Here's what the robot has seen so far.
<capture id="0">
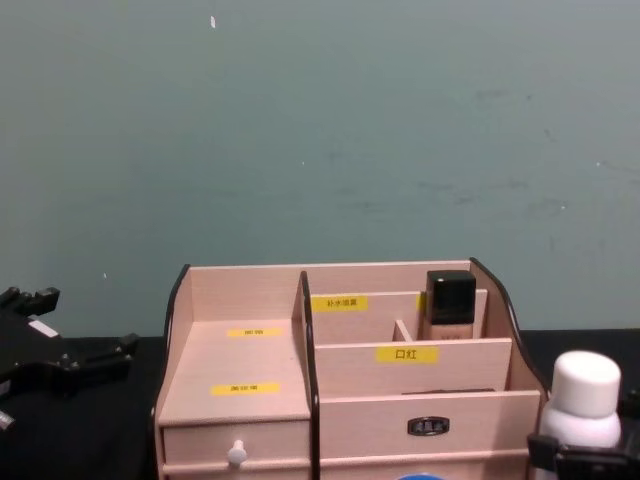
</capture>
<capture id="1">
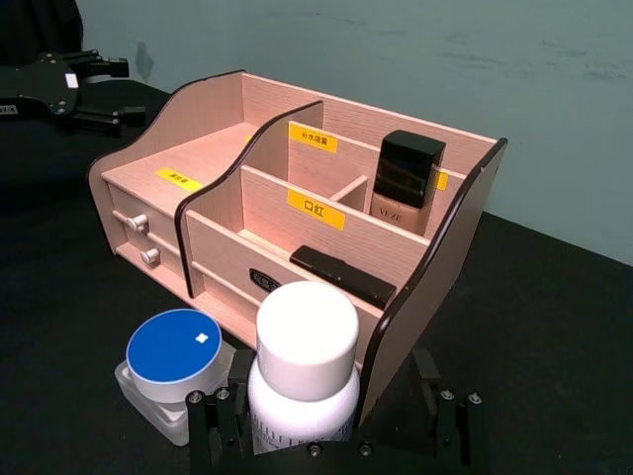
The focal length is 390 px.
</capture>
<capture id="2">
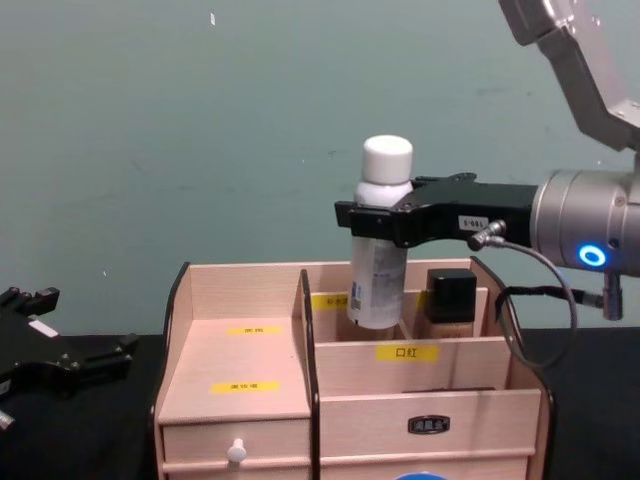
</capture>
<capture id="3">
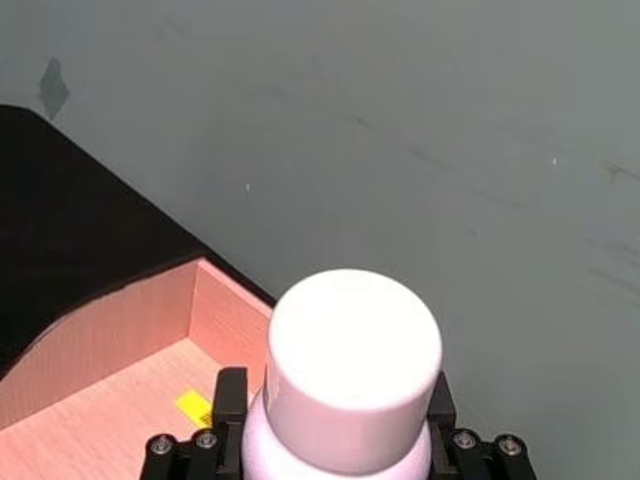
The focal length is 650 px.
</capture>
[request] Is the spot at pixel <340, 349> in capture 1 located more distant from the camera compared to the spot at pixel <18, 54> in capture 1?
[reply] No
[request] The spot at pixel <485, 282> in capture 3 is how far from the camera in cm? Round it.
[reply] About 43cm from the camera.
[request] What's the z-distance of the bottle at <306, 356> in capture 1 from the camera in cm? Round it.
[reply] Its depth is about 12cm.
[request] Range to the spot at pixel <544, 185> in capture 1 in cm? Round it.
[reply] 43cm.
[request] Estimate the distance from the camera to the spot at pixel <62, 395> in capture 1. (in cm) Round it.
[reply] The depth is 26cm.
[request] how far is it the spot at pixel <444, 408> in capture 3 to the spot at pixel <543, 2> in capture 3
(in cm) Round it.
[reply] Around 28cm.
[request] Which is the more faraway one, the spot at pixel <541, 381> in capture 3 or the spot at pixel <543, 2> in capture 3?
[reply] The spot at pixel <541, 381> in capture 3, I'd say.
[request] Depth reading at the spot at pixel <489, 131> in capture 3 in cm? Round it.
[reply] Maybe 39cm.
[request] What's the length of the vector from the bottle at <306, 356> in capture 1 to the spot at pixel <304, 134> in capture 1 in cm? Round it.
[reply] About 24cm apart.
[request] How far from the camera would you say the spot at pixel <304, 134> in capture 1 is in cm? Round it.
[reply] 33cm, roughly.
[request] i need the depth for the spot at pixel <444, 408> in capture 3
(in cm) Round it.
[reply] 15cm or so.
